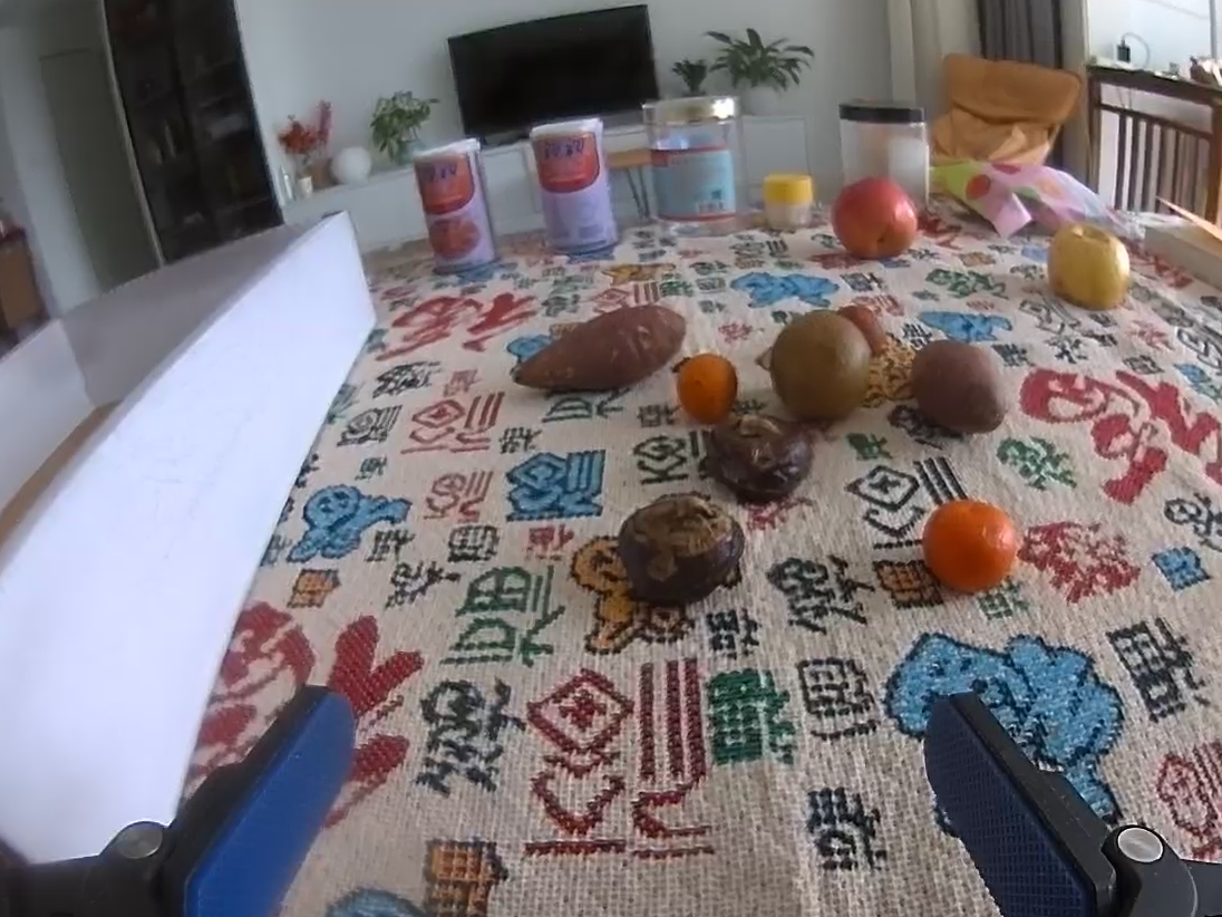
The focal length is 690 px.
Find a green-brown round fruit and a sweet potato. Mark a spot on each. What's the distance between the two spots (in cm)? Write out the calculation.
Green-brown round fruit: at (821, 355), depth ≈ 29.0 cm
Sweet potato: at (622, 345), depth ≈ 34.5 cm
Difference across the image ≈ 8.9 cm
Depth difference = 34.5 - 29.0 = 5.5 cm
Total distance = sqrt(difference across the image^2 + depth difference^2) = sqrt(8.9^2 + 5.5^2) = 10.5 cm
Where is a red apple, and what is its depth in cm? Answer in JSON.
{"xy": [870, 214], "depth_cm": 47.1}
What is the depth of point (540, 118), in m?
2.653
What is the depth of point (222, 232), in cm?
277.9
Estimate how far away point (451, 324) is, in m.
0.487
